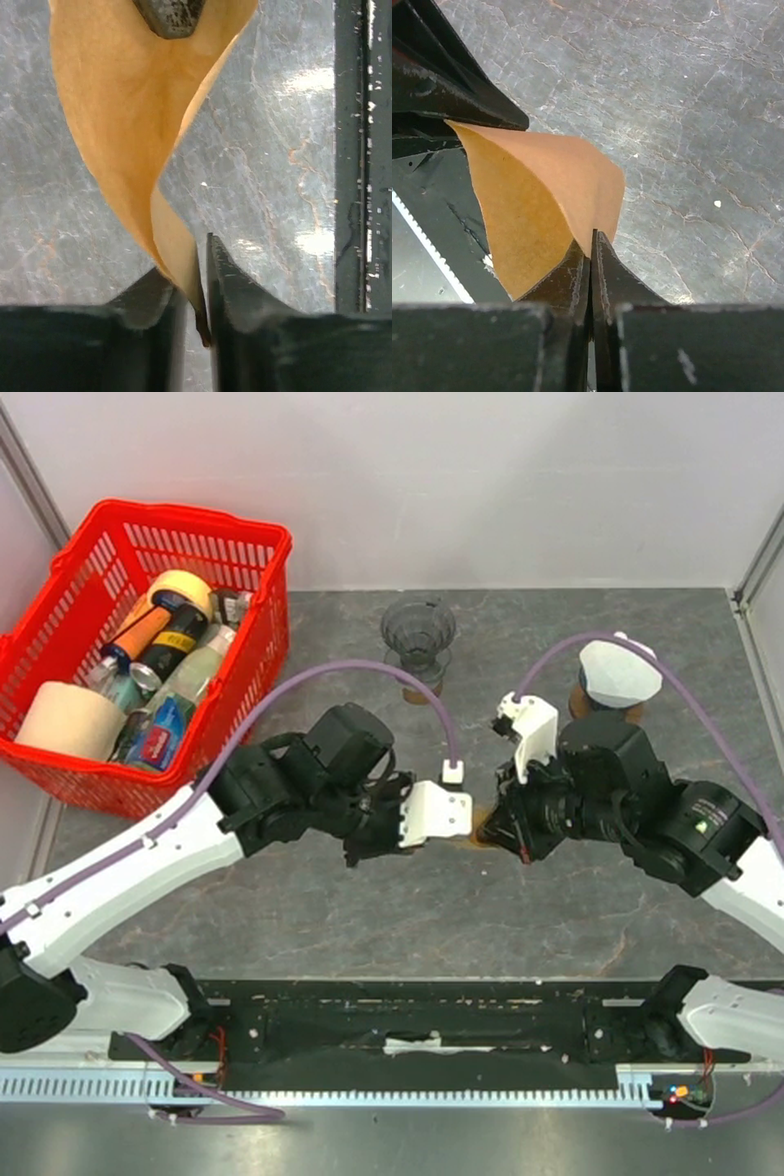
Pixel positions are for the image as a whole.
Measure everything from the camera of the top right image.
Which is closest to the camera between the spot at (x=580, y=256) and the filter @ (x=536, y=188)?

the spot at (x=580, y=256)

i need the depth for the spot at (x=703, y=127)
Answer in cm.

35.8cm

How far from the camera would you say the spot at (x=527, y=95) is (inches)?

16.8in

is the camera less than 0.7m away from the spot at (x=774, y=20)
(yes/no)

yes

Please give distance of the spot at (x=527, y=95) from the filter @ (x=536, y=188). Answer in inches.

12.4in

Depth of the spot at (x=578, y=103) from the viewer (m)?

0.405m

